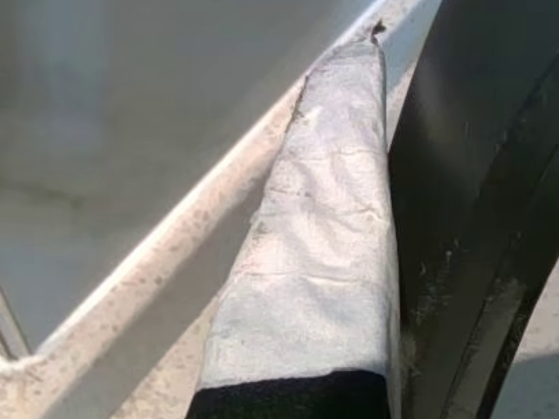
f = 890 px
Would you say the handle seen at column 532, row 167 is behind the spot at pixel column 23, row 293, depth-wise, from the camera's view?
No.
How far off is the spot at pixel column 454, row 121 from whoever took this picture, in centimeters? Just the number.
10.6
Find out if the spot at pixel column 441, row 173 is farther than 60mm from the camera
Yes.
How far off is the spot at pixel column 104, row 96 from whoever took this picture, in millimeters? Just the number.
245
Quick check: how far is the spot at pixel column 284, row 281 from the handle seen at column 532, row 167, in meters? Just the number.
0.031
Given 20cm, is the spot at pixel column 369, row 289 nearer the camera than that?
Yes.
